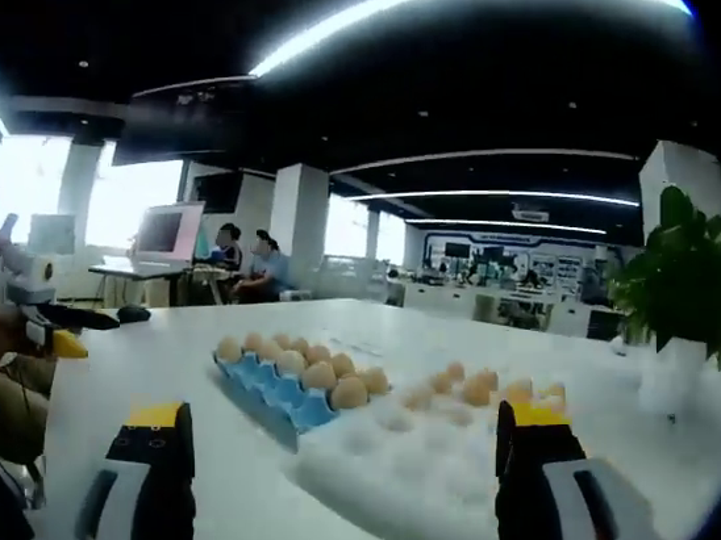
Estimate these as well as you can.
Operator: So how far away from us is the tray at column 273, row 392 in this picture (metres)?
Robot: It's about 0.274 m away.
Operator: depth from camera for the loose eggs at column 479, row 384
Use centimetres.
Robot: 29.5 cm or so.
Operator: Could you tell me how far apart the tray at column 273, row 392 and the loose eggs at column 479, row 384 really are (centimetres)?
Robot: Roughly 24.2 cm in a straight line.
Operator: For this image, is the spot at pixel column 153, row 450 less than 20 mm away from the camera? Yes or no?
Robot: no
